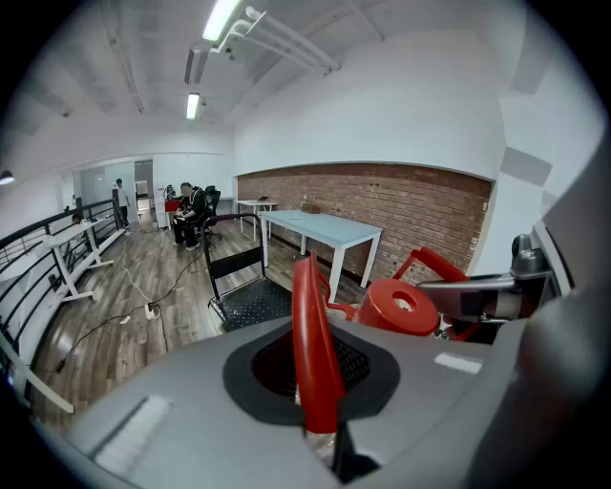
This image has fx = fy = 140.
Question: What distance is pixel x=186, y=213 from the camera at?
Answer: 1.953 metres

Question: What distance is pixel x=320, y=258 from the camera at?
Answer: 2.152 metres

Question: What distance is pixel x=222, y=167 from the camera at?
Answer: 4.002 metres

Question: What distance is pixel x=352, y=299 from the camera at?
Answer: 1.442 metres

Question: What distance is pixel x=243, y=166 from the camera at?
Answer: 3.467 metres

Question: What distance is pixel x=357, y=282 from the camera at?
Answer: 1.741 metres

